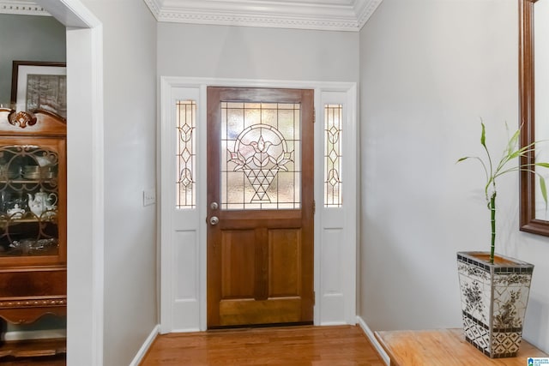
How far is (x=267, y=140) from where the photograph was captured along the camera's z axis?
262 cm

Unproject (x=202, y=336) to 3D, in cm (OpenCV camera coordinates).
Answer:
(-61, 131, 251)

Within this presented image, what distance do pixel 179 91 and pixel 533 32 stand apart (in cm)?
232

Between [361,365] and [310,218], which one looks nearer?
[361,365]

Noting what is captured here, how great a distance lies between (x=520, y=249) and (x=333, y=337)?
1810 mm

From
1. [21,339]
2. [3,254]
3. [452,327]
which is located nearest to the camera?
[452,327]

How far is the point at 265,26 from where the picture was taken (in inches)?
101

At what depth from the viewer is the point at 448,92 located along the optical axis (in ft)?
4.86

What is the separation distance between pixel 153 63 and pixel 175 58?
0.20m

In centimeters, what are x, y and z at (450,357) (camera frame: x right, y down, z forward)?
(57, 57, 95)

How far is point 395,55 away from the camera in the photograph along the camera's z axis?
2.02 meters

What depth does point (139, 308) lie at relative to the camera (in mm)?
2160

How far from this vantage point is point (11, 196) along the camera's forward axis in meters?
1.86

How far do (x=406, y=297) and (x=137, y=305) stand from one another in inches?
72.9

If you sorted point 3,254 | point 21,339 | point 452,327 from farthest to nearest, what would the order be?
point 21,339, point 3,254, point 452,327

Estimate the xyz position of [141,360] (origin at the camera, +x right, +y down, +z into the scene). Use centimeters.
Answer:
(-98, 130, 217)

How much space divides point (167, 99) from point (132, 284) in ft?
4.89

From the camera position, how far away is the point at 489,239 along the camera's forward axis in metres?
1.23

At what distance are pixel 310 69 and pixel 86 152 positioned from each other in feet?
6.29

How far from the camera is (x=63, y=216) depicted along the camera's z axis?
5.71 feet

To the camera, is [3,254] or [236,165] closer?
[3,254]

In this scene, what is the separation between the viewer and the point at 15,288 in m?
1.83
